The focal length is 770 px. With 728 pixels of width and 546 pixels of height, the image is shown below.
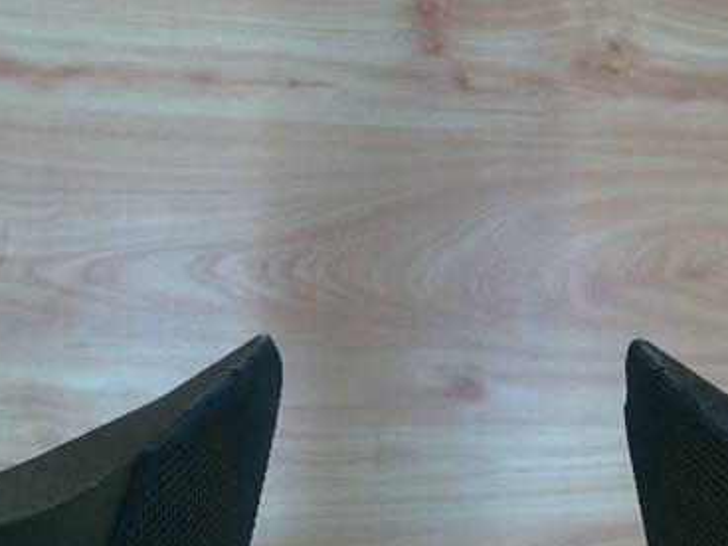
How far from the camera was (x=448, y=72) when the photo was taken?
0.349 metres

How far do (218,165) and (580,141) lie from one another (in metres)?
0.166

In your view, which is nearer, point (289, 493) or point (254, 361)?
point (254, 361)

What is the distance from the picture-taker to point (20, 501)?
79mm

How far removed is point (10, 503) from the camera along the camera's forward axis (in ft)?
0.255

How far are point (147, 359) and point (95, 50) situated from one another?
0.131m

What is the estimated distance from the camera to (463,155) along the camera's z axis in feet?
1.155

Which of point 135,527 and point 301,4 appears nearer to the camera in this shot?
point 135,527

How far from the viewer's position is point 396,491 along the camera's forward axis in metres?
0.356

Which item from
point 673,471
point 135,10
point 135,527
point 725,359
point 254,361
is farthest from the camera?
point 725,359

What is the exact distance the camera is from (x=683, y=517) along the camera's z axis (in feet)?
0.348

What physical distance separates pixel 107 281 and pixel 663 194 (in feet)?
0.844

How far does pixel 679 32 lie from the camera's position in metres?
0.359

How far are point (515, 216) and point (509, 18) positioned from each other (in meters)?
0.092

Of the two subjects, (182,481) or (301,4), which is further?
(301,4)

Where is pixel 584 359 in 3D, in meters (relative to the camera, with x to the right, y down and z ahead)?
(0.106, 0.041, 0.362)

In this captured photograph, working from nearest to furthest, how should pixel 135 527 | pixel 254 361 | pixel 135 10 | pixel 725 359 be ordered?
pixel 135 527
pixel 254 361
pixel 135 10
pixel 725 359

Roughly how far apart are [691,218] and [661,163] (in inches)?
1.24

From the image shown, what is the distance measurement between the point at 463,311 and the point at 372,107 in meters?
0.101

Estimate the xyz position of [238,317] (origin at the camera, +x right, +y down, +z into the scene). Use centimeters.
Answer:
(-5.4, 1.9, 34.5)

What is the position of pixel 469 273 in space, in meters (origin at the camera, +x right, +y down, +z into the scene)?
(0.049, 0.000, 0.354)

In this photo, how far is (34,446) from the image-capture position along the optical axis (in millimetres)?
339

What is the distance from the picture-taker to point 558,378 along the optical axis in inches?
14.21
